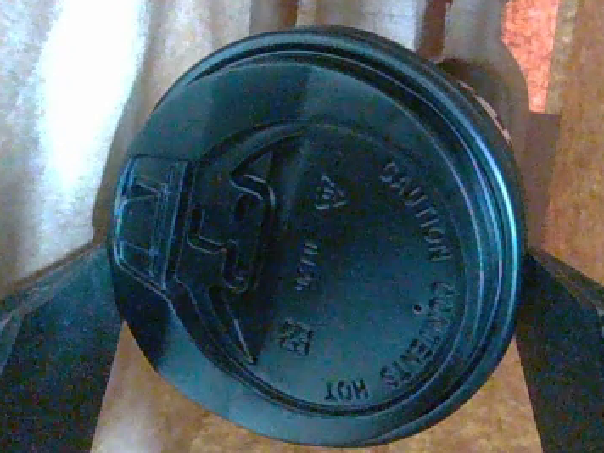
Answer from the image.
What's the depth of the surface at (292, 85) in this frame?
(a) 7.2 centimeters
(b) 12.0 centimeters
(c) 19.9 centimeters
(b) 12.0 centimeters
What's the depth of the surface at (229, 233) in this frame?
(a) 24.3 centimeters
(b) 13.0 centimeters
(b) 13.0 centimeters
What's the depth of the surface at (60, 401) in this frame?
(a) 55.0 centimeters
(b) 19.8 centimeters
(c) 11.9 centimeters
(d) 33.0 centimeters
(c) 11.9 centimeters
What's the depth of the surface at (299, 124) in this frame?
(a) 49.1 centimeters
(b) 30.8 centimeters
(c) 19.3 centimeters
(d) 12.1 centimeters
(d) 12.1 centimeters
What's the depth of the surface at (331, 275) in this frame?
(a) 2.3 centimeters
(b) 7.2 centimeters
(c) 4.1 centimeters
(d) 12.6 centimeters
(d) 12.6 centimeters
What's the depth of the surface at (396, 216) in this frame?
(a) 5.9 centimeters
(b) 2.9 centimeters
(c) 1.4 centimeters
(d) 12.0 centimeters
(d) 12.0 centimeters
